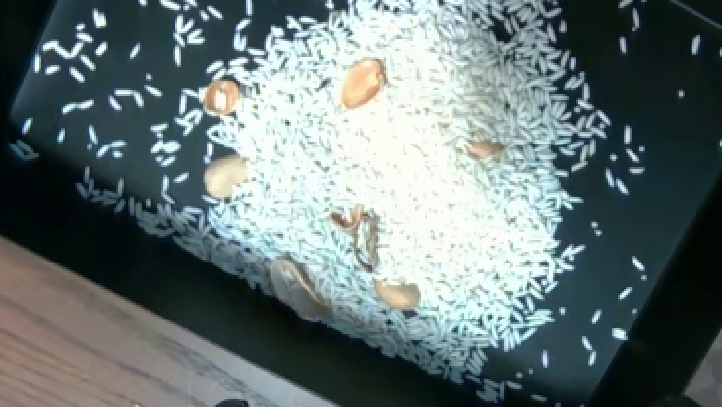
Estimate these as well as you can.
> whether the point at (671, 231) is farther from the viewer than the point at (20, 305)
Nope.
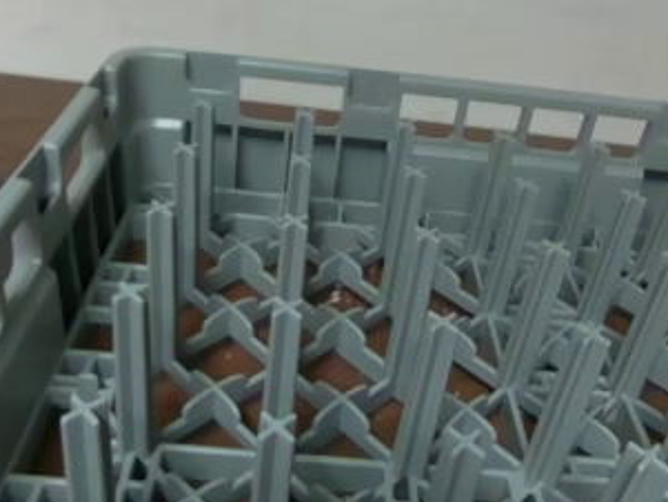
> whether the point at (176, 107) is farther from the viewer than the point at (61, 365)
Yep.
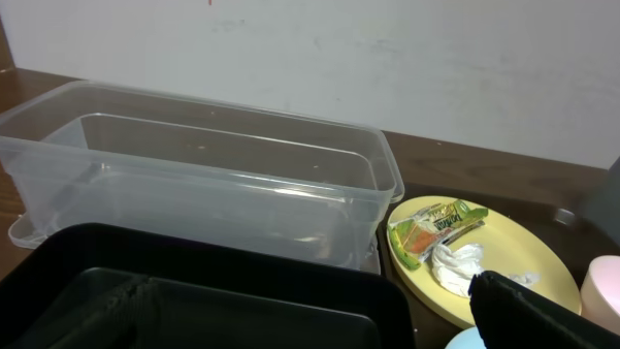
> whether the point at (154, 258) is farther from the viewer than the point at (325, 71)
Nope.
